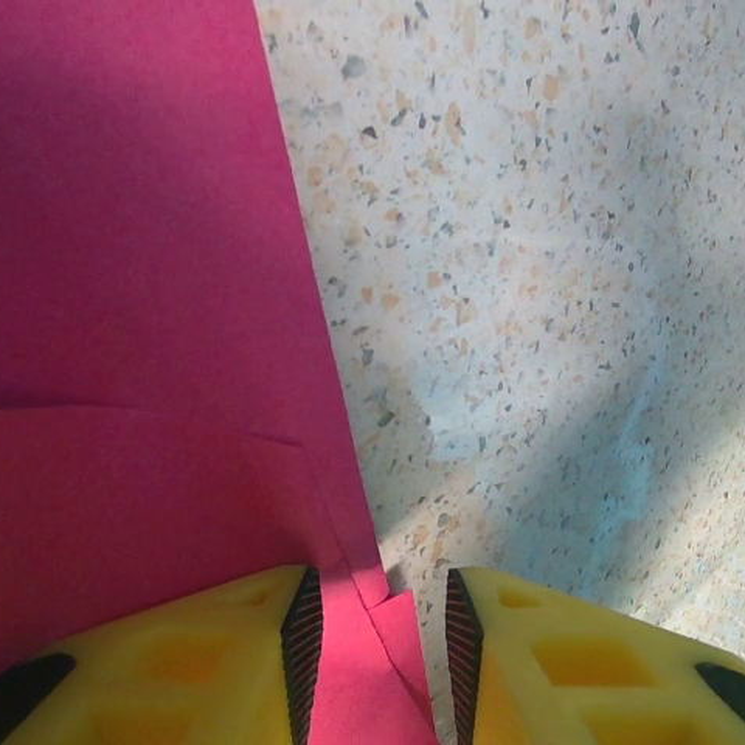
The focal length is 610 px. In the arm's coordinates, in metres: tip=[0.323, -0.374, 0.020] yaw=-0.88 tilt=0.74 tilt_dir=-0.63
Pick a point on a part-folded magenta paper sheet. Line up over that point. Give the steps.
Part-folded magenta paper sheet: at (79, 311)
Spot straight below the gripper: (355, 573)
Offset right in the image ≈ -0.035 m
Offset up in the image ≈ 0.049 m
Image right, in the arm's axes = (cos(yaw), sin(yaw)) = (cos(-0.88), sin(-0.88)) = (0.637, -0.771)
Image up, in the arm's axes = (-sin(yaw), cos(yaw)) = (0.771, 0.637)
Move = offset right × image right + offset up × image up = -0.035 × (0.637, -0.771) + 0.049 × (0.771, 0.637) = (0.015, 0.058) m
Goal = tip + move = (0.323, -0.374) + (0.015, 0.058) = (0.338, -0.316) m
Distance to move = √(0.015² + 0.058²) = 0.060 m
Lined up to begin with (within 0.02 m)? 0.060 ≥ 0.02, so no
